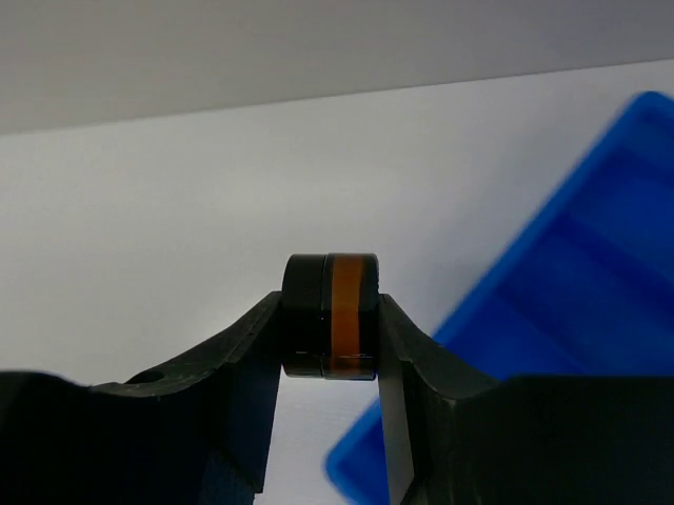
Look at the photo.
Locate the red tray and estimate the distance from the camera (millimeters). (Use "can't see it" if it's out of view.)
can't see it
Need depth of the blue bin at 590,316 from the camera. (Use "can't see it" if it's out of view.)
It's 326 millimetres away.
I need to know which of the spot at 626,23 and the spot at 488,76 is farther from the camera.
I think the spot at 488,76.
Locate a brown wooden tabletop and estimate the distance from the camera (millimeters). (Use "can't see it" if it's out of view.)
can't see it
